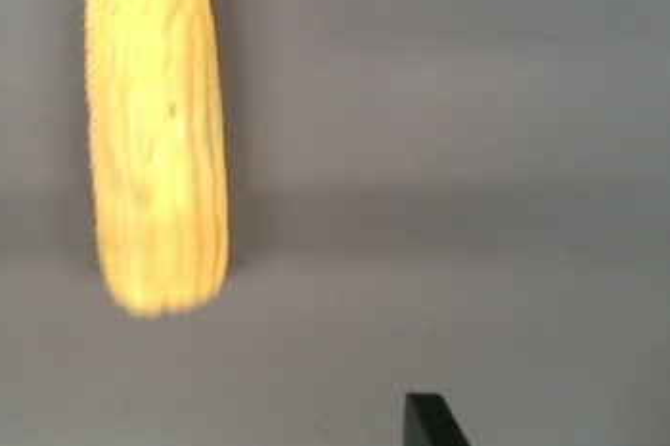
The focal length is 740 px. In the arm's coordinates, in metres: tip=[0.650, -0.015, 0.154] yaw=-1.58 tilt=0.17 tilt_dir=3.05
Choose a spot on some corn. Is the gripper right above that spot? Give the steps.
Corn: pixel (150, 31)
Going straight down, the gripper lands at: (214, 214)
Offset right in the picture ≈ -0.021 m
Offset up in the picture ≈ 0.069 m
Picture right, in the arm's axes = (cos(yaw), sin(yaw)) = (cos(-1.58), sin(-1.58)) = (-0.009, -1.000)
Picture up, in the arm's axes = (-sin(yaw), cos(yaw)) = (1.000, -0.009)
Move = offset right × picture right + offset up × picture up = -0.021 × (-0.009, -1.000) + 0.069 × (1.000, -0.009) = (0.069, 0.020) m
Goal = tip + move = (0.650, -0.015) + (0.069, 0.020) = (0.719, 0.005) m
Length of the move = √(0.069² + 0.020²) = 0.072 m
Lined up (within 0.02 m)? 0.072 ≥ 0.02, so no
